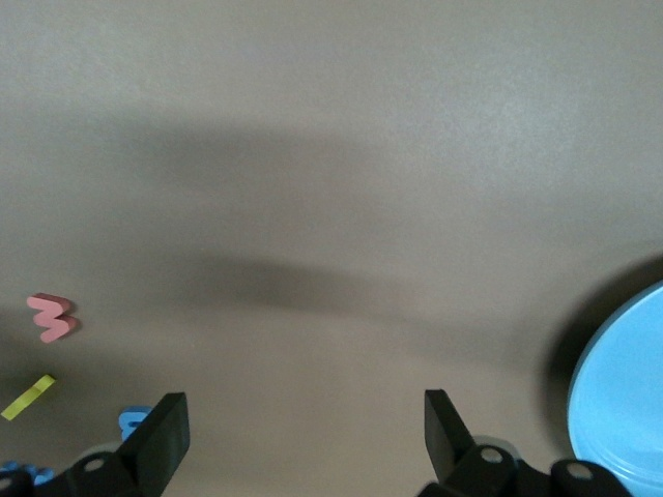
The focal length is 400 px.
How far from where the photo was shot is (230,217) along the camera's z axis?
0.262m

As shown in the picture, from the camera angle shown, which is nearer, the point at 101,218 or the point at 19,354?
the point at 101,218

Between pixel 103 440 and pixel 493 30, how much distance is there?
1.314 feet

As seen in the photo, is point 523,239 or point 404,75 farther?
point 523,239

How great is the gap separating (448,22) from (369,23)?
0.044 meters

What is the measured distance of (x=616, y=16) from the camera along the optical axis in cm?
21.9

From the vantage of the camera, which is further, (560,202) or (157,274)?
(157,274)

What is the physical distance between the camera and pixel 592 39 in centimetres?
22.3

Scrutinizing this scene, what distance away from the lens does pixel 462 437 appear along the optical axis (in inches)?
4.55

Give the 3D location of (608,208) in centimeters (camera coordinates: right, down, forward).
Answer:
(17.1, -2.6, 24.8)

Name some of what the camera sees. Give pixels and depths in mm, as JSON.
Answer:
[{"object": "yellow letter", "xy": [28, 396], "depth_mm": 291}, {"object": "red letter", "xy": [52, 318], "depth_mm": 280}]

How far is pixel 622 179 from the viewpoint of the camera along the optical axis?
0.242 meters

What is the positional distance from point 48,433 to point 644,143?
471 millimetres

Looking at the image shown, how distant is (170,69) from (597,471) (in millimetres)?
270

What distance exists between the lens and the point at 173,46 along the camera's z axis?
23.5 cm

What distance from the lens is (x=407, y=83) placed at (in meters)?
0.234

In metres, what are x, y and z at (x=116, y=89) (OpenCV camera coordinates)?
(-0.133, -0.099, 0.244)

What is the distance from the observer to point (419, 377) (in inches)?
11.29
